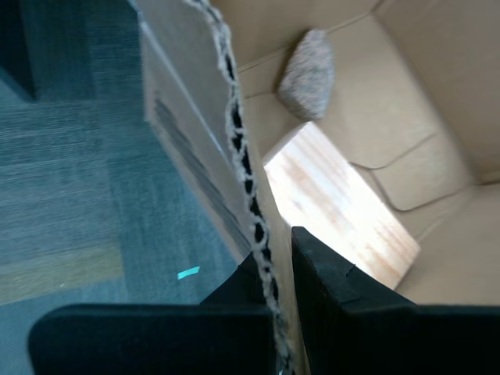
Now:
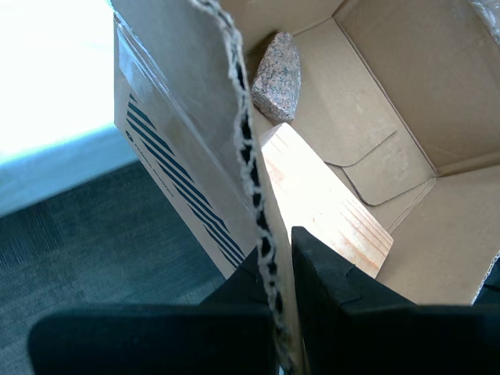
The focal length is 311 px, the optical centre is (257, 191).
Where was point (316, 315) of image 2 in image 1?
on the gripper
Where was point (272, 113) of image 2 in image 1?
[299, 111]
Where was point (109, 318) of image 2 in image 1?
on the gripper
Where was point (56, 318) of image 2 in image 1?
on the gripper
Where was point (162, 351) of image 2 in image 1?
on the gripper
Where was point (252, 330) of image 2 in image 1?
on the gripper
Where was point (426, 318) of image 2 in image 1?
on the gripper
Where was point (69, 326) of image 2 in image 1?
on the gripper
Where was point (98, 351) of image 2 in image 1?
on the gripper
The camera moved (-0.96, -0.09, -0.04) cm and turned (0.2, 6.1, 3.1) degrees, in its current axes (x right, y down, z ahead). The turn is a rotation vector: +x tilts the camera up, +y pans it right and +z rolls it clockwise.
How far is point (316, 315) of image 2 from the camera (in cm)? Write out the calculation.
In image 1: it moves with the camera, so can't triangulate
Estimated depth ≈ 7.2 cm
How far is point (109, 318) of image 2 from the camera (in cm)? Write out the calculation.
In image 1: it moves with the camera, so can't triangulate
Estimated depth ≈ 3.4 cm
